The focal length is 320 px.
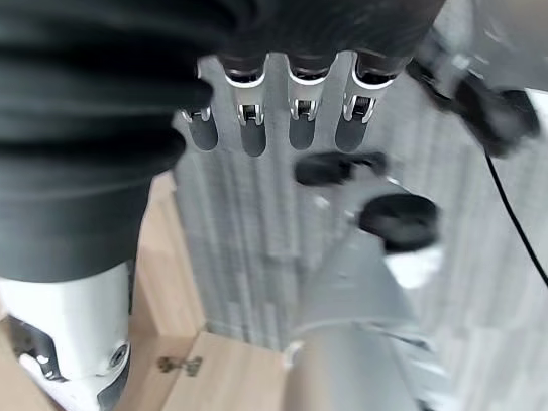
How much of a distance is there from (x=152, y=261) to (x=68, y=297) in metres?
0.72

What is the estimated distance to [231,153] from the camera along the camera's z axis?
67.9 centimetres

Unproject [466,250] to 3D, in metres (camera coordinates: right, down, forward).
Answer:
(0.405, 0.097, 0.716)

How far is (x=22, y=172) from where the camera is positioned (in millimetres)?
47

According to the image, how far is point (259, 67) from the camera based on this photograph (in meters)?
0.13

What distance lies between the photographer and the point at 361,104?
15.6 centimetres

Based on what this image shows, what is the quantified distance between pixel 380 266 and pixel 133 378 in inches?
23.93

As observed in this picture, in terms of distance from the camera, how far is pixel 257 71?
0.13 metres

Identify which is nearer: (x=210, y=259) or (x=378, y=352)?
(x=378, y=352)

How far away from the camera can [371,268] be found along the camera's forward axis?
0.31 meters

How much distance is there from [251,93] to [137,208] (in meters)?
0.10

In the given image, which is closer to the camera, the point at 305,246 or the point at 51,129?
the point at 51,129

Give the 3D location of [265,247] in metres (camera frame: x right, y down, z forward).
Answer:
(-0.020, 0.102, 0.758)

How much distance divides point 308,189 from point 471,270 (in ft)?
1.30

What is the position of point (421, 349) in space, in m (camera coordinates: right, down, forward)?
(0.106, 0.105, 0.240)

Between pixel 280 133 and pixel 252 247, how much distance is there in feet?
0.91

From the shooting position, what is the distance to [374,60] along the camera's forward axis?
4.58 inches

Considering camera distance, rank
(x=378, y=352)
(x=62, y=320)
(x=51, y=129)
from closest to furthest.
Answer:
(x=51, y=129) < (x=62, y=320) < (x=378, y=352)

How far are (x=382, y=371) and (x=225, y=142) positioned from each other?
54.5cm

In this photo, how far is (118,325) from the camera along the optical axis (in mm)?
84

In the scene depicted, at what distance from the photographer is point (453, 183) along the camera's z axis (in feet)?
2.17

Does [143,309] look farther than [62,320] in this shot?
Yes

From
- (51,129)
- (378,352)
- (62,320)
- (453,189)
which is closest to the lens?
(51,129)
